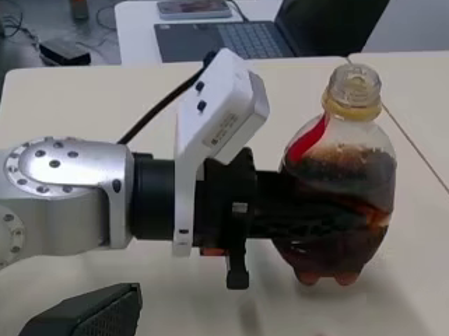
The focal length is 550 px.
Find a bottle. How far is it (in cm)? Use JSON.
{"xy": [340, 157], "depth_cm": 29.3}
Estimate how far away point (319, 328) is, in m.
0.354
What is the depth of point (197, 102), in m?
0.271
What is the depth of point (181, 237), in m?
0.296
